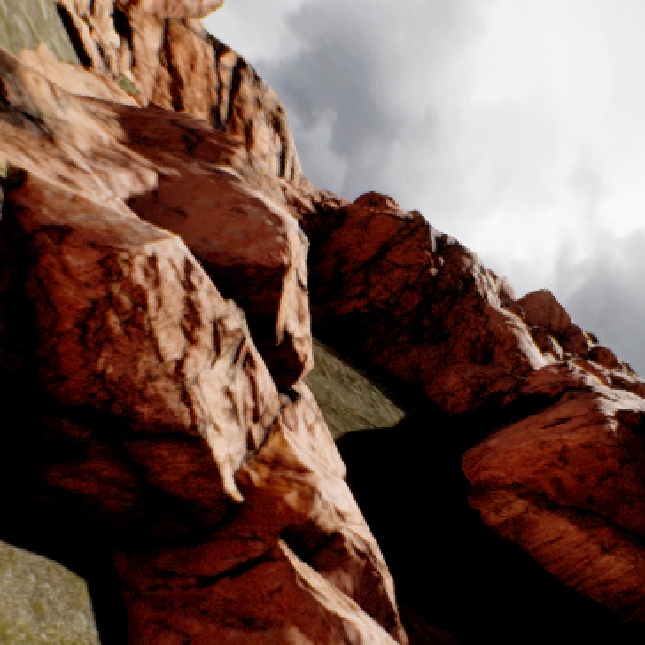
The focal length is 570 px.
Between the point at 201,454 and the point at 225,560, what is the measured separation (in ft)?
7.19

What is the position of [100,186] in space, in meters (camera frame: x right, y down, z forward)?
(-4.48, -2.66, 13.23)

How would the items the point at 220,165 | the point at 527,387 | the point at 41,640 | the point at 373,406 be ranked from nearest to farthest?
the point at 41,640 < the point at 220,165 < the point at 373,406 < the point at 527,387

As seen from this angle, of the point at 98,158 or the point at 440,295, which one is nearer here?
the point at 98,158

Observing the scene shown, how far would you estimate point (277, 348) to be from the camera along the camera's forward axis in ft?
50.6

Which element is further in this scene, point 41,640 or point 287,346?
point 287,346

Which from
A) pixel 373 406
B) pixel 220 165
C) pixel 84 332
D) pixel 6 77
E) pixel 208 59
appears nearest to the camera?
pixel 84 332

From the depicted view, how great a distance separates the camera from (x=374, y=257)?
38.2 meters

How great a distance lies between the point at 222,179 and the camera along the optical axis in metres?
16.4

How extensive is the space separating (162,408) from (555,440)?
16.5 metres

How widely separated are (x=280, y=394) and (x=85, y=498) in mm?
6995

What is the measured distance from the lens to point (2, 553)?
9028 millimetres

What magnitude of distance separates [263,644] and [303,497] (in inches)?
133

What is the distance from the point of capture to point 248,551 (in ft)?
36.5

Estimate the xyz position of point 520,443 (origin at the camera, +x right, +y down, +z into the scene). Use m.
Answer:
(8.32, 5.12, 22.41)

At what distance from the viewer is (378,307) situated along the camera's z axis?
115ft

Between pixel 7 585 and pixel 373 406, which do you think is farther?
pixel 373 406

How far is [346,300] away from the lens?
35.5 meters

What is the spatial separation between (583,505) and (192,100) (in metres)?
50.2

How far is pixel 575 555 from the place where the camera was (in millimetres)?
18065

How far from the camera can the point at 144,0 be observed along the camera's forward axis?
54556 mm

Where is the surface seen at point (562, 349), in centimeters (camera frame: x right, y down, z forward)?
(2922, 342, 6551)

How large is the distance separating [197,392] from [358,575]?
5.38 meters
